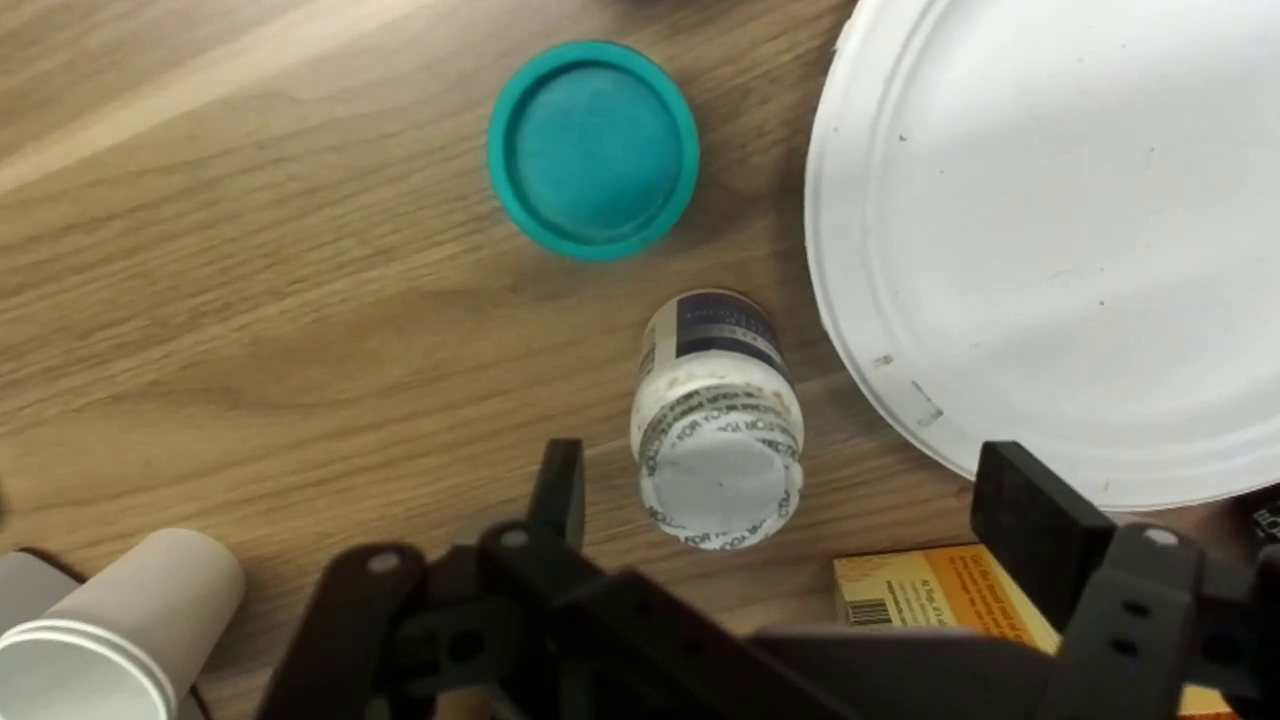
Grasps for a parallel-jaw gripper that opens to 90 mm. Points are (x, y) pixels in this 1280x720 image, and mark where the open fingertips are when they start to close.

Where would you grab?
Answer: [[597, 423], [835, 411]]

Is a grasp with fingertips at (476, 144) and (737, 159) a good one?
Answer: Yes

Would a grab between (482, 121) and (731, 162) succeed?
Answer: Yes

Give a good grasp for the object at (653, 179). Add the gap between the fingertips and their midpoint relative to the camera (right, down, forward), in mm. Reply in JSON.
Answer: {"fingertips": [[501, 45], [703, 231]], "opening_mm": 73, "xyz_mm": [-10, -61, 200]}

